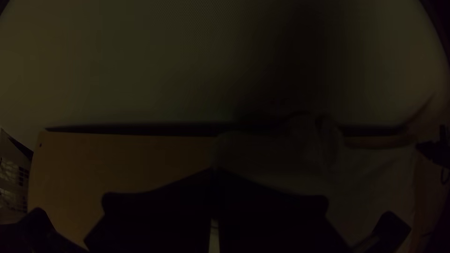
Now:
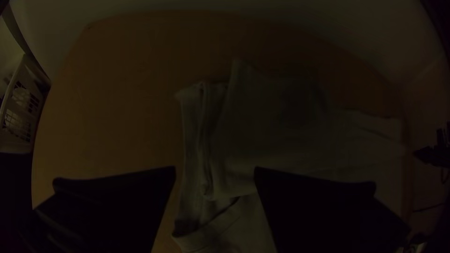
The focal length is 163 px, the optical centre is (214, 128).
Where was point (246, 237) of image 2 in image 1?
out of view
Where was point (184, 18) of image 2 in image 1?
[154, 166]
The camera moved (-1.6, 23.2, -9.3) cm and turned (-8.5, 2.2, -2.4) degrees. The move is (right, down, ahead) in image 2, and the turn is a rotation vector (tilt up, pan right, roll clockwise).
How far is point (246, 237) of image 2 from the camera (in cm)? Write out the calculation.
Same point in image 1: out of view, so can't triangulate
Estimated depth ≈ 15.1 cm
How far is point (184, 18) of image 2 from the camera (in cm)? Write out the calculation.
Same point in image 1: (154, 166)
Lens distortion: too large to triangulate
Estimated depth ≈ 26.3 cm
